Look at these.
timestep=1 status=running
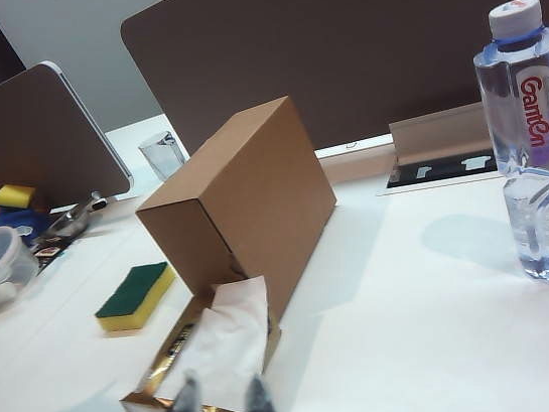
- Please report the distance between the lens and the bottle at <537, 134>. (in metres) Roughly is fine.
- 0.33 m
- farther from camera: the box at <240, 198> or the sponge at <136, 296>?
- the sponge
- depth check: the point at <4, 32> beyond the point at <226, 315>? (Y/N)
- Y
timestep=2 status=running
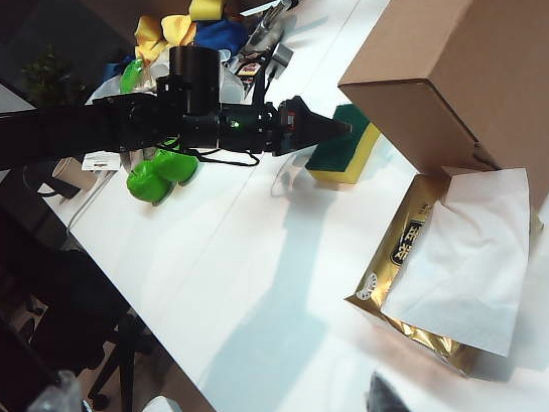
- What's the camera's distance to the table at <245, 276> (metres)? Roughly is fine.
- 0.60 m
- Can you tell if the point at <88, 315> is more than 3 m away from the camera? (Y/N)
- N
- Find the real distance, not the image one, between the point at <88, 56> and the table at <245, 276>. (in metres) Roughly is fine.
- 3.79 m
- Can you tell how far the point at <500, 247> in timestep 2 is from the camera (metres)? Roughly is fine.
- 0.32 m
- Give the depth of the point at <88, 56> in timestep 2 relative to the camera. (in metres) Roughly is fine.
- 3.81 m
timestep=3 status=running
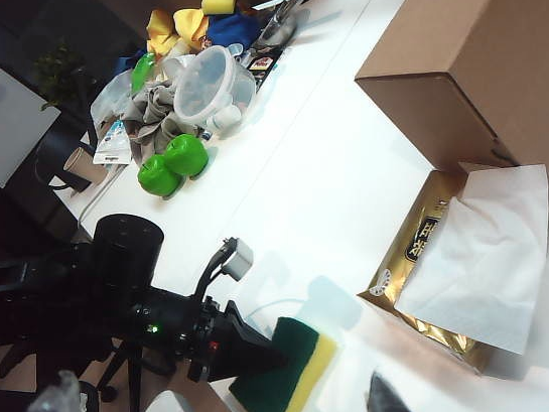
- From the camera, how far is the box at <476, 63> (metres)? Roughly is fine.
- 0.29 m
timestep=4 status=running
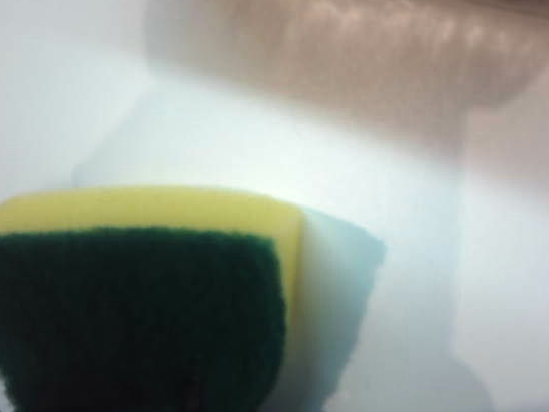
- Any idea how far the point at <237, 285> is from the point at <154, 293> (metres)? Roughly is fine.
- 0.02 m
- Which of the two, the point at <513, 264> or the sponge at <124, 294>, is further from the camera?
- the sponge at <124, 294>
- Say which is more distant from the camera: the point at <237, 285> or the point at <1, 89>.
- the point at <1, 89>
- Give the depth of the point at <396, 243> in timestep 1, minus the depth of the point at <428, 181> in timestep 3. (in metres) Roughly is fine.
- 0.13 m
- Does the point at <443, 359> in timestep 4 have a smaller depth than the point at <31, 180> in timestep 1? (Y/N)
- Y
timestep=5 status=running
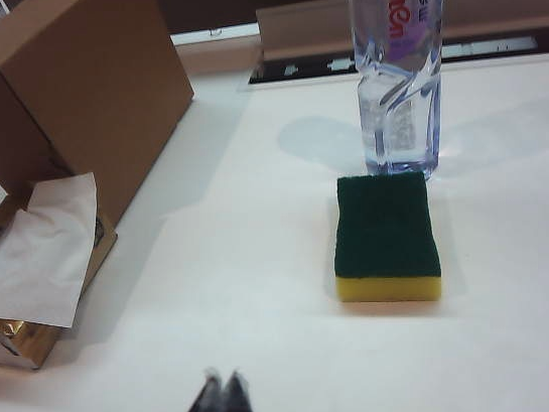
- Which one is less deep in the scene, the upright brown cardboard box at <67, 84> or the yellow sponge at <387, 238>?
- the yellow sponge
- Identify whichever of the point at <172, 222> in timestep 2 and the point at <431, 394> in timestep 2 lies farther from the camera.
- the point at <172, 222> in timestep 2
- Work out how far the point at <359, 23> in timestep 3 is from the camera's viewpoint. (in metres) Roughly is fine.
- 0.77 m
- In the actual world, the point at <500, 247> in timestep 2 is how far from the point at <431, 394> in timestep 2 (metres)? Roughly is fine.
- 0.13 m
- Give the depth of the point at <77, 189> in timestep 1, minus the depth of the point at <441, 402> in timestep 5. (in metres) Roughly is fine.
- 0.86 m
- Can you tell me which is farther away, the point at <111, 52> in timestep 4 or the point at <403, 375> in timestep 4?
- the point at <111, 52> in timestep 4
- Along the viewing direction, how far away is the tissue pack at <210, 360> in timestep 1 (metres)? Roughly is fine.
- 0.41 m
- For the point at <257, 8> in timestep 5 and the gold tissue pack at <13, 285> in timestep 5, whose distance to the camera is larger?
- the point at <257, 8> in timestep 5
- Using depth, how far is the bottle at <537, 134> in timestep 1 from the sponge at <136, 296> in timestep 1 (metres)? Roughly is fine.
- 0.51 m
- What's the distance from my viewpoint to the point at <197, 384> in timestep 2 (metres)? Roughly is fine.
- 0.56 m
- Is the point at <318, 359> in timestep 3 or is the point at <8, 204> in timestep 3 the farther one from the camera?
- the point at <8, 204> in timestep 3
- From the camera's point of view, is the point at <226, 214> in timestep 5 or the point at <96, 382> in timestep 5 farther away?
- the point at <226, 214> in timestep 5
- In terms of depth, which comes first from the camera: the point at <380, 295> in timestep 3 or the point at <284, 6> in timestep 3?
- the point at <380, 295> in timestep 3
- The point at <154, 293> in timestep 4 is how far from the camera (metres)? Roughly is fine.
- 0.09 m
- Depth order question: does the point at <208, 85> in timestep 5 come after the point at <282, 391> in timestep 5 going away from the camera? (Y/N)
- Y
